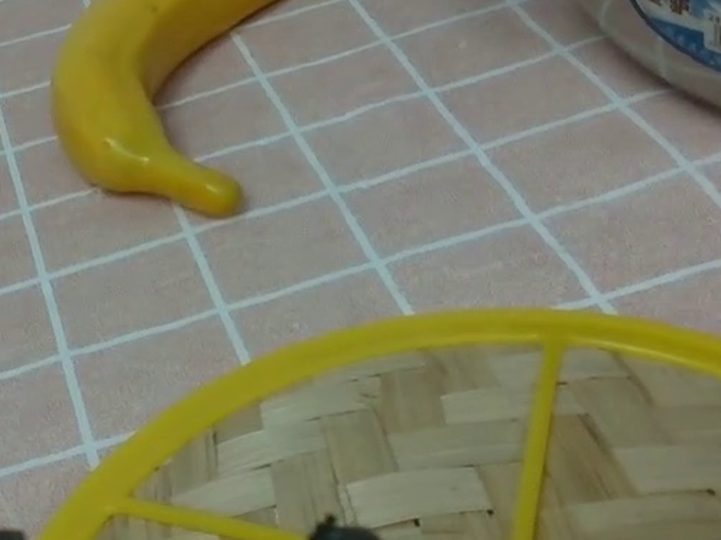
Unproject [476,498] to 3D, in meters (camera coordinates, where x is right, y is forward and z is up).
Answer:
(0.023, 0.276, -0.047)

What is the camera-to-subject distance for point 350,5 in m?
0.501

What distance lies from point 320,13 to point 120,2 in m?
0.076

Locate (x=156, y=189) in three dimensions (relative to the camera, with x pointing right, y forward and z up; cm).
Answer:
(-6.3, 40.6, 2.5)

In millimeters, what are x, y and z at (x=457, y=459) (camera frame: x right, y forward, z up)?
(20, 288, -41)

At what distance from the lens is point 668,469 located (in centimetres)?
27.8

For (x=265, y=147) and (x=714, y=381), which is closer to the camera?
(x=714, y=381)

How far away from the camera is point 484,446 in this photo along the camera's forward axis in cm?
28.9

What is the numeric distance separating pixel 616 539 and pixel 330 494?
5.9 centimetres

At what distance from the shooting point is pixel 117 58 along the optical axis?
0.443 m

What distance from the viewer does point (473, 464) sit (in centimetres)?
28.5

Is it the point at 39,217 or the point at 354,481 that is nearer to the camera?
the point at 354,481

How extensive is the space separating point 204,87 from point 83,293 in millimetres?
115

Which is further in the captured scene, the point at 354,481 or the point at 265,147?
the point at 265,147

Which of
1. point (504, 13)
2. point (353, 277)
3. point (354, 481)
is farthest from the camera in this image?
point (504, 13)

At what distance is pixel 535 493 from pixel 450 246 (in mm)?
121

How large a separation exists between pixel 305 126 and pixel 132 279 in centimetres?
9.0

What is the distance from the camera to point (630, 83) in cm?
43.9

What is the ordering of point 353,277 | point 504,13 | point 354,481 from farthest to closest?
1. point 504,13
2. point 353,277
3. point 354,481

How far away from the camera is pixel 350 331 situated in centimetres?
33.3

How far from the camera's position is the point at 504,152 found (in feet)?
1.361

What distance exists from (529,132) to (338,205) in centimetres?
6.6

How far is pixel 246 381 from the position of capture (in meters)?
0.322
